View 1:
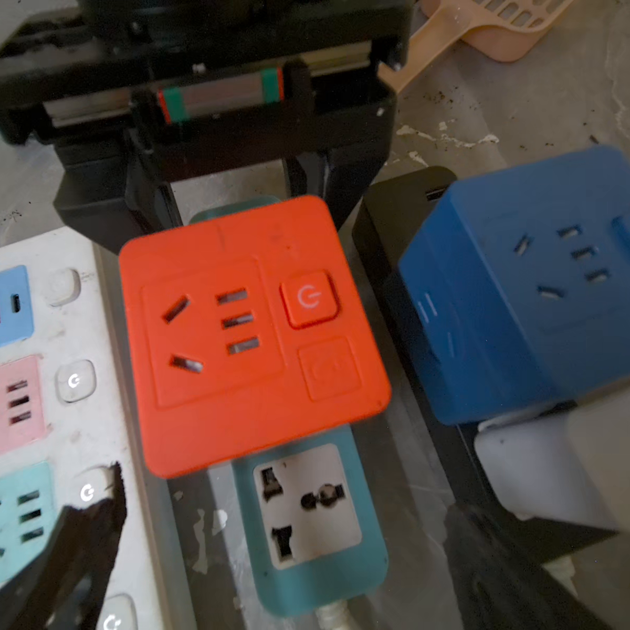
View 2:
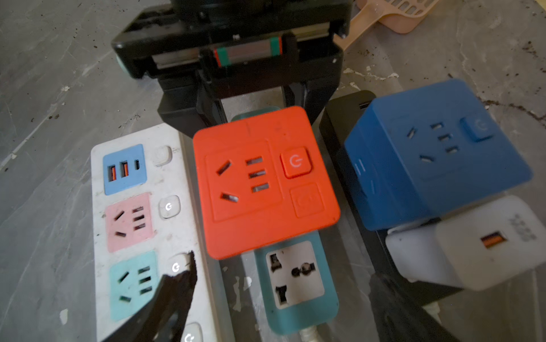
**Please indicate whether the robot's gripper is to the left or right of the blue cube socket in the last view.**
Left.

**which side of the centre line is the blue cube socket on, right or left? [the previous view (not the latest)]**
Right.

